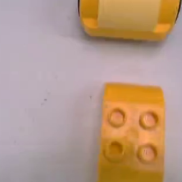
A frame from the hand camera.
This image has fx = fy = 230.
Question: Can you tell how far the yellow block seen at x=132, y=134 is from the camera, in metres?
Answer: 0.110 m.

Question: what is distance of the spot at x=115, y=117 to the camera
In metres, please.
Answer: 0.114 m.

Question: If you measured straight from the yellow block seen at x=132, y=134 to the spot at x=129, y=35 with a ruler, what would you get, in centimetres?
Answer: 5.9 cm.

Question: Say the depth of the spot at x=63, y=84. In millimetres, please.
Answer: 142 mm.

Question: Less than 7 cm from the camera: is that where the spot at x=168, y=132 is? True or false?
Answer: False.

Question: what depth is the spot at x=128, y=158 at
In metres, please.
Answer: 0.109 m.

